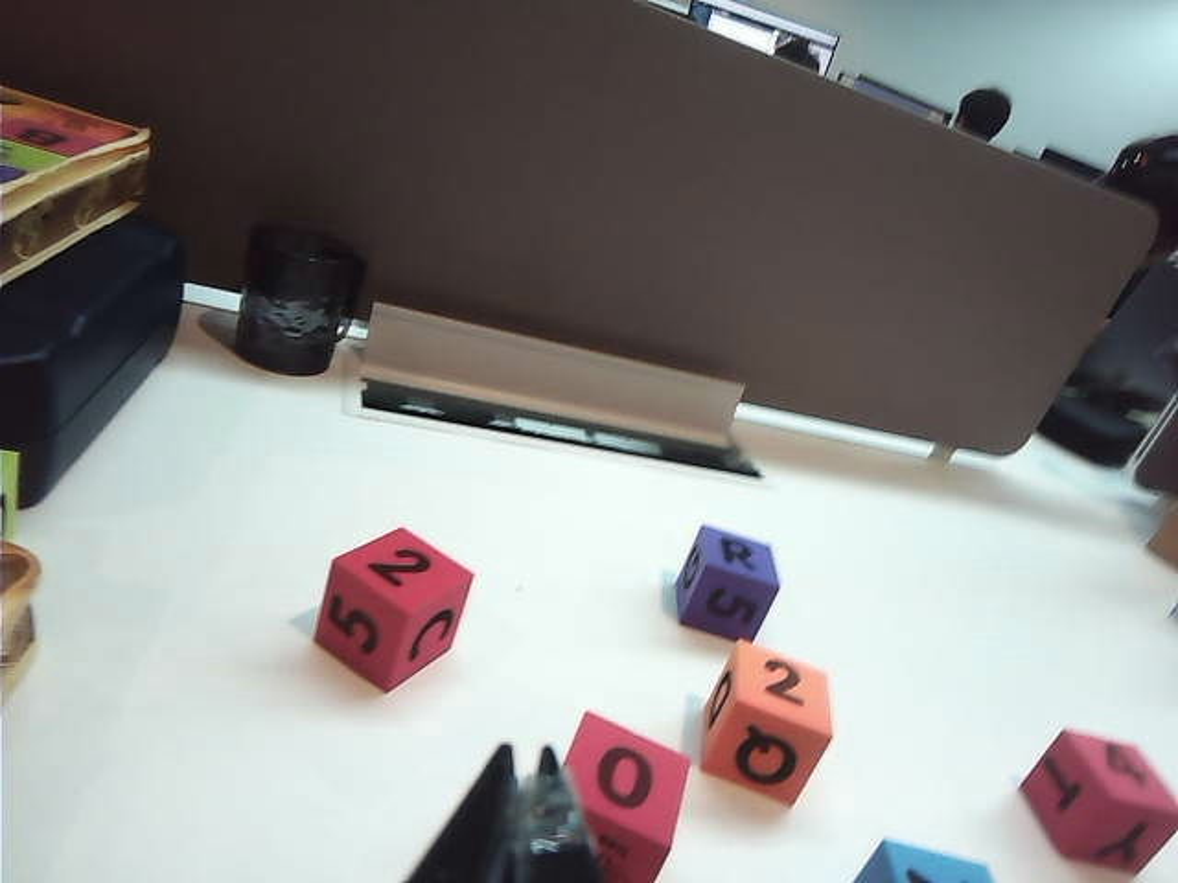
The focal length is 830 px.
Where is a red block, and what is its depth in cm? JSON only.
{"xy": [394, 598], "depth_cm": 39.1}
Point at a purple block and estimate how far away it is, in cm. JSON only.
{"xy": [726, 587], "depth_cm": 52.3}
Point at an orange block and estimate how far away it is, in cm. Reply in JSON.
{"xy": [766, 712], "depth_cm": 40.9}
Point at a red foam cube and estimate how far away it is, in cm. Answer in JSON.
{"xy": [1107, 810], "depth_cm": 44.3}
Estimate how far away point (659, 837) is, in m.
0.320
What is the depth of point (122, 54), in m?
0.597
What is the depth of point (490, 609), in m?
0.488
